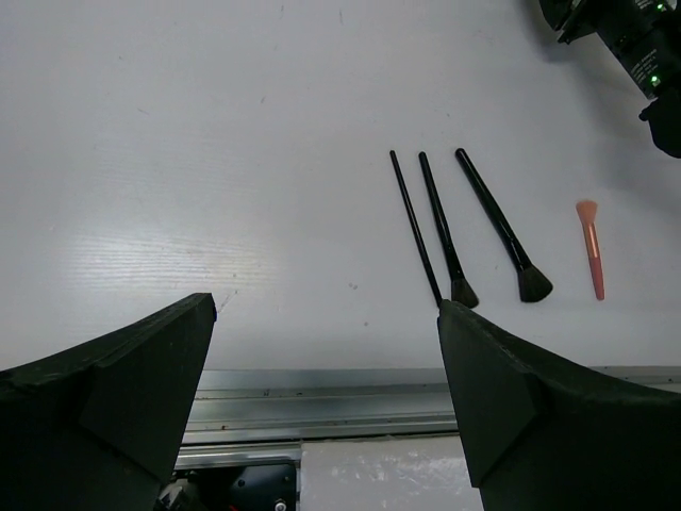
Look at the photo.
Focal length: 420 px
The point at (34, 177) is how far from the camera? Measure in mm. approx. 376mm
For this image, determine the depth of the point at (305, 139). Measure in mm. approx. 431mm
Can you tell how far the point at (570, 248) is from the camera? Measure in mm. approx. 481mm
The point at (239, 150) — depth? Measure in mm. approx. 416mm
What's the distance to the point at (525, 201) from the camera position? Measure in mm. approx. 475mm
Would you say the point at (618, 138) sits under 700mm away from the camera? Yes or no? yes
